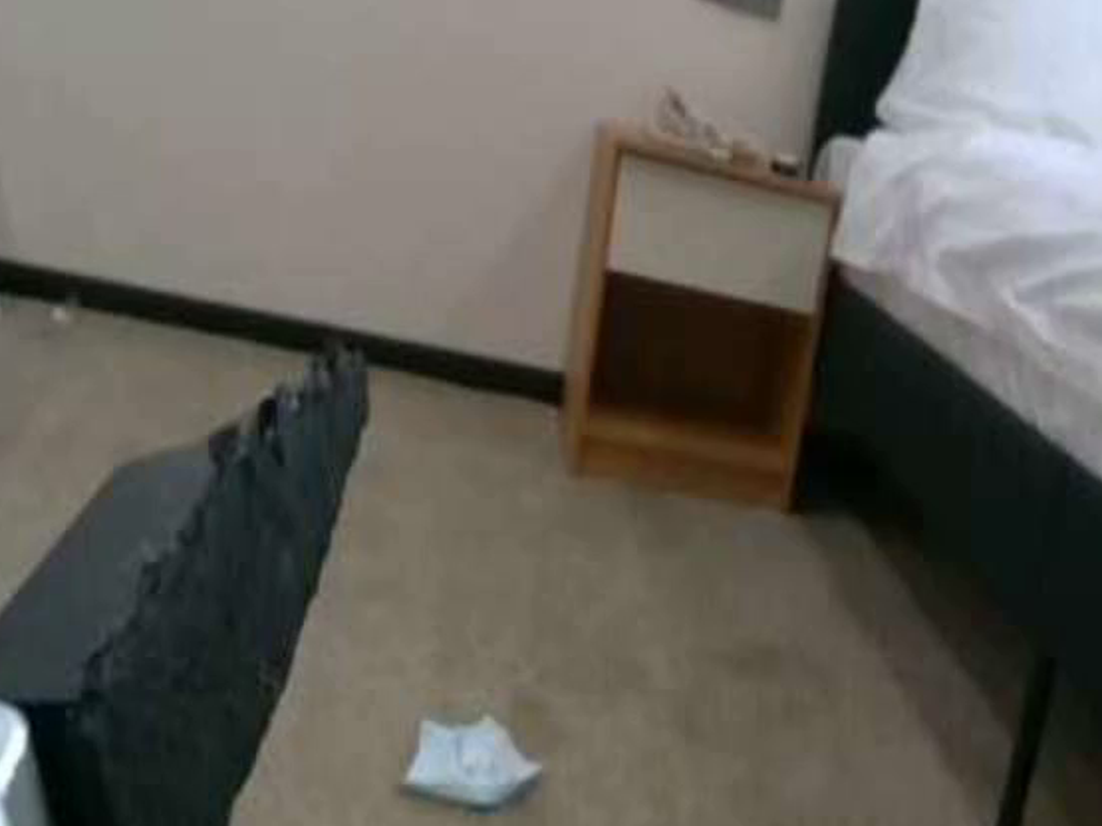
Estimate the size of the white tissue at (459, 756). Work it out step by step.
Actual size ~ 11.7 cm
Opposite edges: (418, 745), (535, 777)
Size in pixels = sqrt((535 - 418)**2 + (777 - 745)**2) = 121 px
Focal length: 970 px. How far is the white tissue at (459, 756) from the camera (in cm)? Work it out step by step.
Distance = focal length * actual size / size in pixels = 970 * 11.7 / 121 = 93.8 cm
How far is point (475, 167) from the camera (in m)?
1.836
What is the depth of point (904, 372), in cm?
138.9
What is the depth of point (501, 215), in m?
1.861
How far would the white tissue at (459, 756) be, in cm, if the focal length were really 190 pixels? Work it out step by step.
Distance = focal length * actual size / size in pixels = 190 * 11.7 / 121 = 18.4 cm
